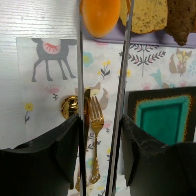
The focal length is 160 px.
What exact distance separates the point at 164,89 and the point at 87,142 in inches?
7.86

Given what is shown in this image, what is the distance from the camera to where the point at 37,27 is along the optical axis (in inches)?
9.79

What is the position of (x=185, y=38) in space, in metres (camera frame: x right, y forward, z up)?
(0.154, 0.271, 0.104)

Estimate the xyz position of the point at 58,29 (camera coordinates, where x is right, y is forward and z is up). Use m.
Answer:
(-0.063, 0.260, 0.109)

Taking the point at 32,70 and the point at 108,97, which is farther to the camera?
the point at 108,97

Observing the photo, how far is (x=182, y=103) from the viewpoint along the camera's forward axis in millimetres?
386

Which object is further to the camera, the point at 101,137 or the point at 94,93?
the point at 101,137

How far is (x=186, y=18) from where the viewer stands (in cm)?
26.5

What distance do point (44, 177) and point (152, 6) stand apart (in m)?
0.286

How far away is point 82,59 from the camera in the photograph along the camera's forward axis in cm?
27.7

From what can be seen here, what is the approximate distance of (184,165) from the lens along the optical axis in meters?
0.036

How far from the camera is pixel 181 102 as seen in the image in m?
0.383

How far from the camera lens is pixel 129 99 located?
0.315 m

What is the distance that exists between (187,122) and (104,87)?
0.820 ft

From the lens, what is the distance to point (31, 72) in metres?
0.261

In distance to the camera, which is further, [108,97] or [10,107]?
[108,97]

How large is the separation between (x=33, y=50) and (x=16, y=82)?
5.6cm
